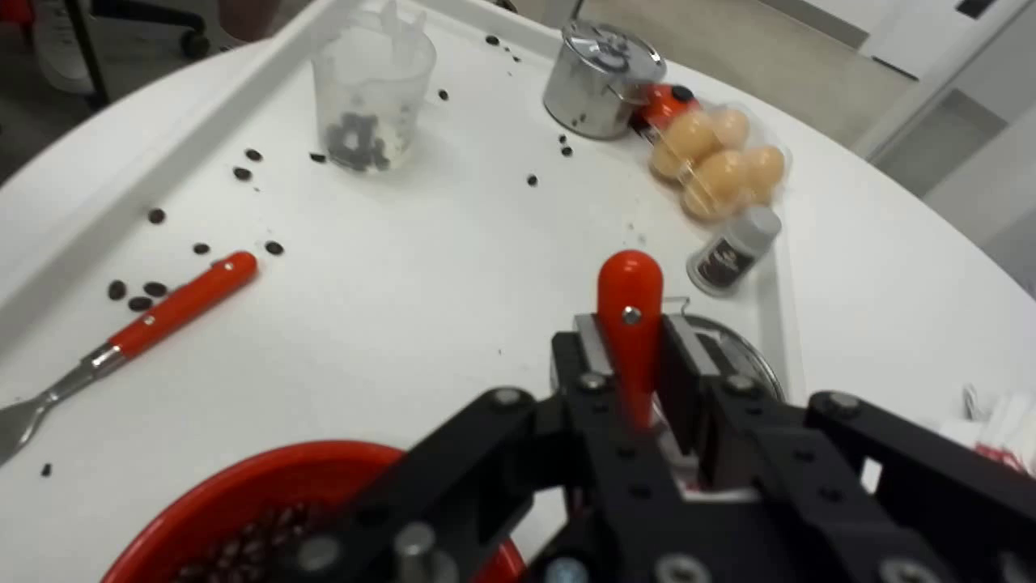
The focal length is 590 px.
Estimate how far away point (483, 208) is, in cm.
43.8
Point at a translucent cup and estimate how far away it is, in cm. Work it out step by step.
Location: (373, 82)
Edges: (313, 66), (422, 99)
Apparent size = √((422 - 313)² + (99 - 66)²) = 114 px
Real size ≈ 7.1 cm
Distance from the camera = focal length · real size / apparent size = 590 · 7.1 / 114 = 36.7 cm
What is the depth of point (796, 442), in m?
0.10
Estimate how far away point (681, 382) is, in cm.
14.7
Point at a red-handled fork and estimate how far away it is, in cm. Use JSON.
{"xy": [183, 311], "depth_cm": 30.9}
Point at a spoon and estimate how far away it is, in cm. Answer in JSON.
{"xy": [630, 278], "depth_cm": 16.4}
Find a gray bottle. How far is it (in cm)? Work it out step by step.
Location: (732, 251)
Edges: (698, 287), (774, 212)
Apparent size = √((774 - 698)² + (287 - 212)²) = 107 px
Real size ≈ 7.7 cm
Distance from the camera = focal length · real size / apparent size = 590 · 7.7 / 107 = 42.5 cm
